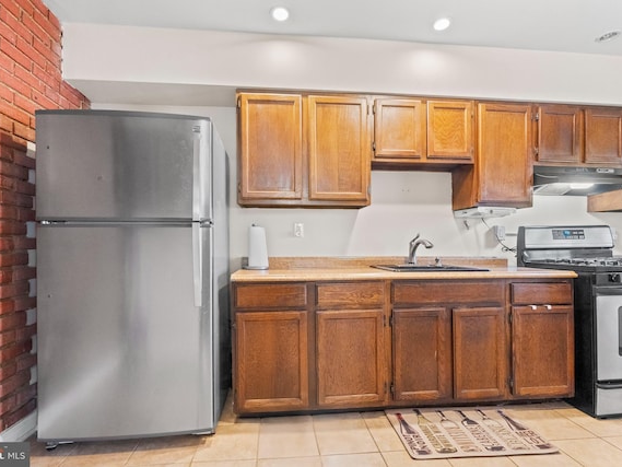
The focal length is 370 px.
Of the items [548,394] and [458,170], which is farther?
[458,170]

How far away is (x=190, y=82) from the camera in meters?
2.40

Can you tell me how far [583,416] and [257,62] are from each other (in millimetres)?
3042

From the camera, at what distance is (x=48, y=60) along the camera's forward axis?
2.19 meters

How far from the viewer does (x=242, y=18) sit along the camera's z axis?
2291mm

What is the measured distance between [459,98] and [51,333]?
2.91m

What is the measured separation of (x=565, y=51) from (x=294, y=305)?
107 inches

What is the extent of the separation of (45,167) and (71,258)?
0.48 meters

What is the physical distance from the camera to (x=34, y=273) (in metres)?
2.05

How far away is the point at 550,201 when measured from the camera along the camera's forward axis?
3096 mm

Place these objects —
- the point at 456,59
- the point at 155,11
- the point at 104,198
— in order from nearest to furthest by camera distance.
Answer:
the point at 104,198 < the point at 155,11 < the point at 456,59

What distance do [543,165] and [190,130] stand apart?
2.48 m

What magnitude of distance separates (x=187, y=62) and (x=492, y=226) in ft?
8.58

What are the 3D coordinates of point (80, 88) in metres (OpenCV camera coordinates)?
(-1.57, -0.99, 2.46)

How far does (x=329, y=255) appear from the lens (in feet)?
9.39

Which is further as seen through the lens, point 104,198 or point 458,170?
point 458,170

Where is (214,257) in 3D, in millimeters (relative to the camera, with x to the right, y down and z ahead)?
(-543, 136, 2054)

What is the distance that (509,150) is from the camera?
2675 mm

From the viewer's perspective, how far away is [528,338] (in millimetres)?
2330

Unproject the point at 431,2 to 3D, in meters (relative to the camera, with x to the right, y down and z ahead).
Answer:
(0.71, -1.37, 2.18)

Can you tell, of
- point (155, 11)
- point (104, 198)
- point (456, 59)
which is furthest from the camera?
point (456, 59)

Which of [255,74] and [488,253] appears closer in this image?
[255,74]

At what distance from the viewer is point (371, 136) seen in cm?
258
